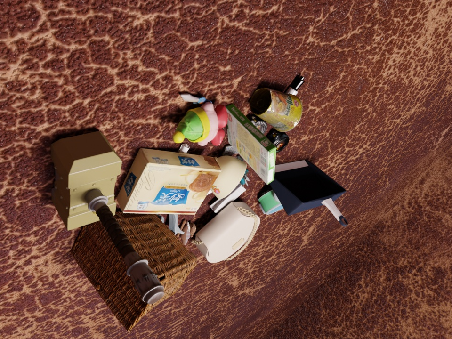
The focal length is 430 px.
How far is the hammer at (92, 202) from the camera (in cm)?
78.2
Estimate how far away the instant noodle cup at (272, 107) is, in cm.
106.0
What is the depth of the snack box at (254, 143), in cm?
102.6
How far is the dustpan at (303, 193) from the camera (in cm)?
132.9
